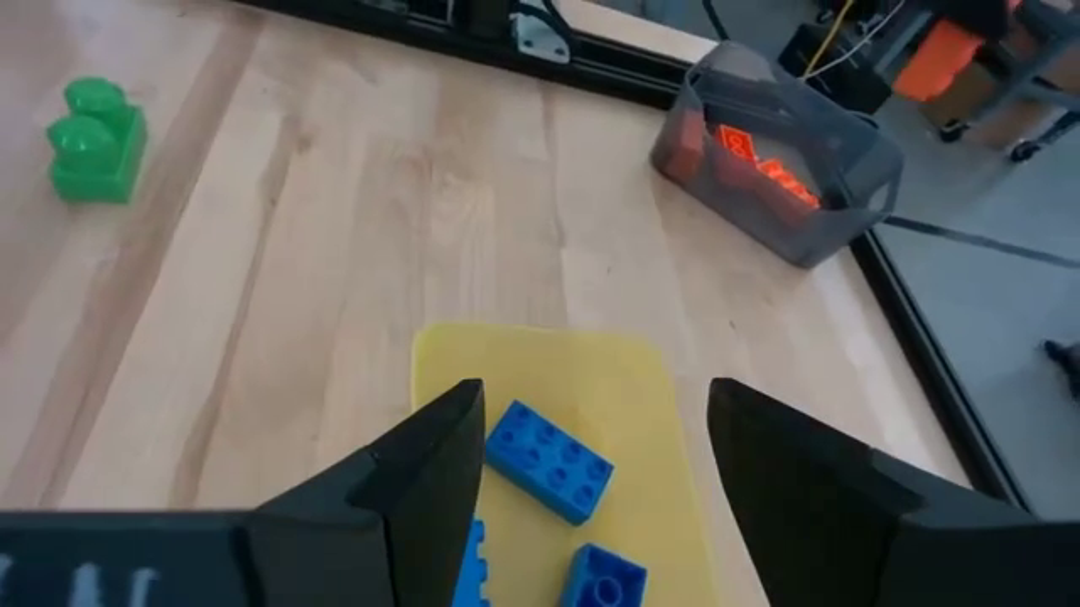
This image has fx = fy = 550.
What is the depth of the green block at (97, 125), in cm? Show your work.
True size ~ 6.7 cm
Endpoints: (97, 78), (97, 199)
Apparent size = 199 - 78 = 121 px
Depth = focal length * true size / apparent size = 550 * 6.7 / 121 = 30.5 cm
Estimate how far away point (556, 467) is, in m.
0.27
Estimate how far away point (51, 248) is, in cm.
27.6
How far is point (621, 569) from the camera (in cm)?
25.1
